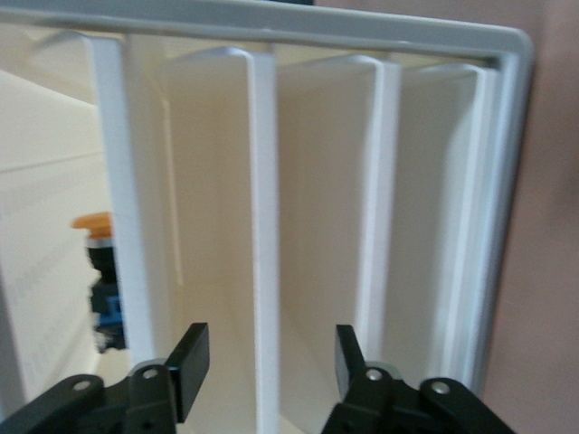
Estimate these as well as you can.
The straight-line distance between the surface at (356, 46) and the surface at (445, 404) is 158mm.
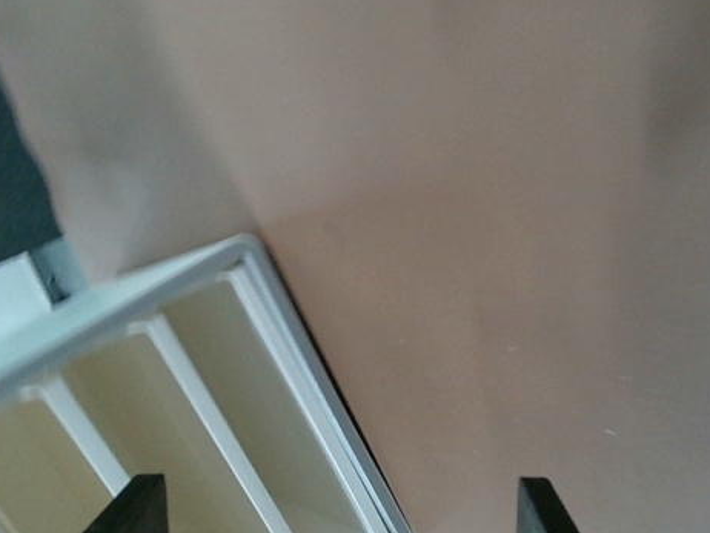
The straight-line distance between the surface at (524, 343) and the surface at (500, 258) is 46mm.
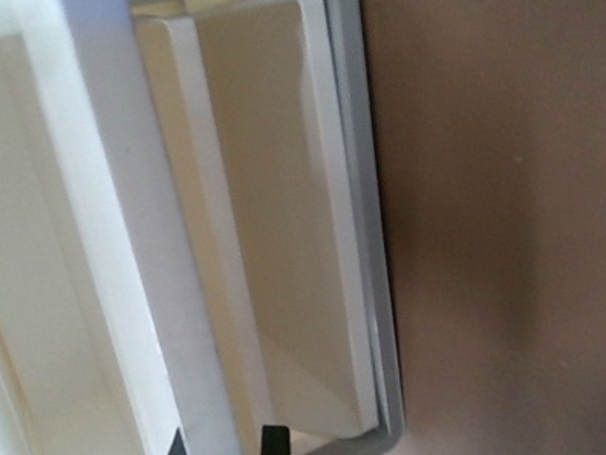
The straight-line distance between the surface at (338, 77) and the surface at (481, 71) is 83mm.
